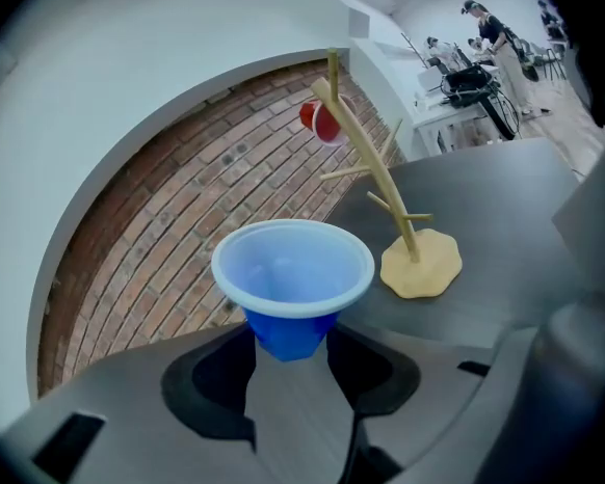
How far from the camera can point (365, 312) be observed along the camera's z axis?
28.6cm

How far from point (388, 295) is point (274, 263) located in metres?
0.27

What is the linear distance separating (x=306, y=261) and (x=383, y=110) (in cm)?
141.1

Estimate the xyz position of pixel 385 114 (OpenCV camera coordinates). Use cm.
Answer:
(63.0, -94.6, 92.6)

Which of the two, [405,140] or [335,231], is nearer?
[335,231]

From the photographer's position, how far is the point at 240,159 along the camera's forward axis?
512mm

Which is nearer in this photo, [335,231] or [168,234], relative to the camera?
[335,231]

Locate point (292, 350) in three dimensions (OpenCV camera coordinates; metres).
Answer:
(-0.005, 0.064, 0.081)

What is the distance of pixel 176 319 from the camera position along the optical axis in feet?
1.36

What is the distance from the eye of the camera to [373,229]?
0.44m

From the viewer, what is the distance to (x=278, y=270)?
3.87 inches

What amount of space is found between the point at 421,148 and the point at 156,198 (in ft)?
5.22

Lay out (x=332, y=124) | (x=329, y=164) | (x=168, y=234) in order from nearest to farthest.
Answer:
1. (x=332, y=124)
2. (x=168, y=234)
3. (x=329, y=164)

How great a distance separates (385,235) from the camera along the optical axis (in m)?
0.39

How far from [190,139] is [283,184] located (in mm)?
383

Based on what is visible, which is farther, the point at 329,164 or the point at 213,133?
the point at 329,164

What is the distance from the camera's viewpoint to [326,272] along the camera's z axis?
0.314 feet

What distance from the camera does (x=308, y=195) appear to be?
0.66m

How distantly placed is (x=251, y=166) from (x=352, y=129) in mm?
468

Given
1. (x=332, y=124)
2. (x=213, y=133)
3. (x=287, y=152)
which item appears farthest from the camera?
(x=287, y=152)

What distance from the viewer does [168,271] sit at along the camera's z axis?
1.337 ft

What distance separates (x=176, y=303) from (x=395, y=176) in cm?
92.9

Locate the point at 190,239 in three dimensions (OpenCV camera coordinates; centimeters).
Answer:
(-36.4, -1.0, 44.3)
